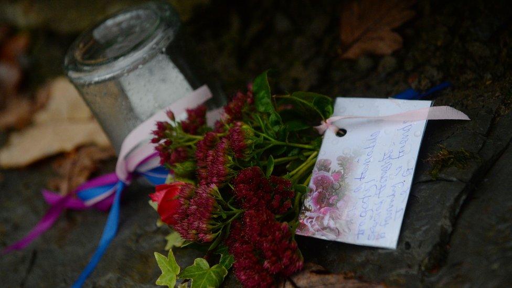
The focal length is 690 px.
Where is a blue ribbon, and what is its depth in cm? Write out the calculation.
Position in the image: (112, 216)
Edge pixels: (72, 286), (159, 166)
Span in the image = sqrt((159 - 72)^2 + (286 - 166)^2) = 148 px
Physical span ≈ 10.9 cm
Depth = focal length * physical span / span in the image = 690 * 10.9 / 148 = 50.8 cm
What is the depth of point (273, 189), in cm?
38.2
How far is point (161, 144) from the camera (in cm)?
43.8
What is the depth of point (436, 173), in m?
0.390
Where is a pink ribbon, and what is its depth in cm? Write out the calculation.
Position in the image: (401, 117)
Edge pixels: (315, 127), (467, 115)
Span in the image = sqrt((467 - 315)^2 + (127 - 115)^2) = 152 px
Physical span ≈ 8.9 cm
Depth = focal length * physical span / span in the image = 690 * 8.9 / 152 = 40.4 cm
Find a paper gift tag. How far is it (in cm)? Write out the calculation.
Position in the image: (364, 174)
Edge pixels: (338, 240), (393, 99)
Span in the image = sqrt((393 - 338)^2 + (240 - 99)^2) = 151 px
Physical span ≈ 8.7 cm
Depth = focal length * physical span / span in the image = 690 * 8.7 / 151 = 39.8 cm
